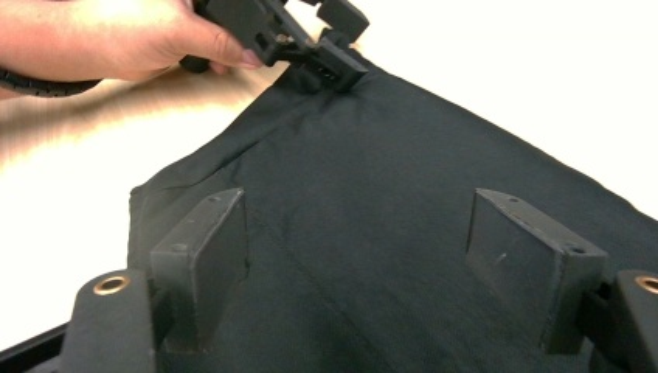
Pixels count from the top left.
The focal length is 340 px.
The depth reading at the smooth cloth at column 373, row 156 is 20.9 centimeters.
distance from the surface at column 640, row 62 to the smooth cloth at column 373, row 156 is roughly 21.0 centimeters
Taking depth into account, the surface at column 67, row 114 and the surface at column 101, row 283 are 28.1 centimeters apart.
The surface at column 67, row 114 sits 27.2 centimeters from the camera.
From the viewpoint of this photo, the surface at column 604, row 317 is 6.1 centimeters away.
